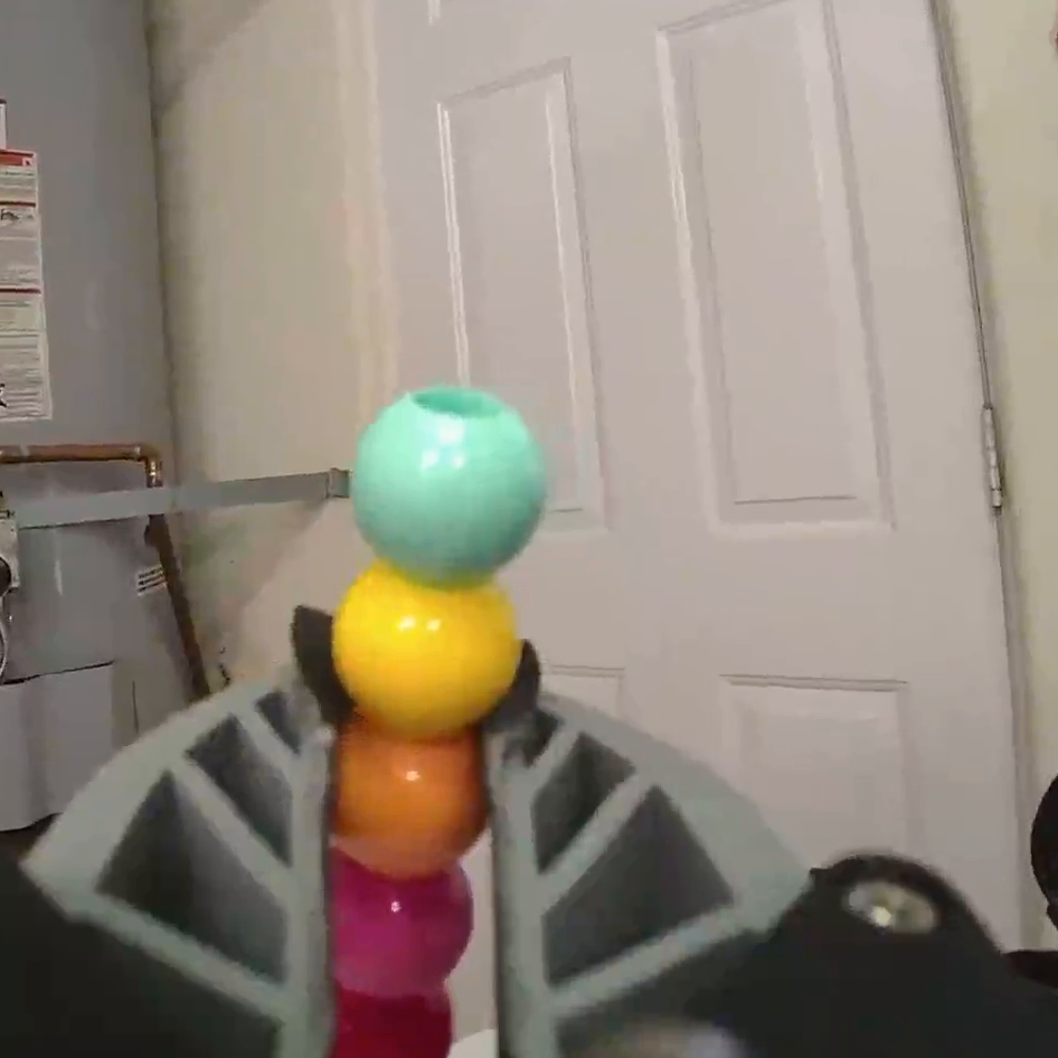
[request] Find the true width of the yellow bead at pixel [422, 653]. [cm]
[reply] It's about 1.6 centimetres across.
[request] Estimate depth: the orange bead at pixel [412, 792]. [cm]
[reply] The depth is 9.9 centimetres.
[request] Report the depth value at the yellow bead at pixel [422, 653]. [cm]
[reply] Depth: 9.2 centimetres.
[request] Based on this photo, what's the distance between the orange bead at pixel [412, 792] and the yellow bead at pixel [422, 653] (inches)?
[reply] ~0.6 inches
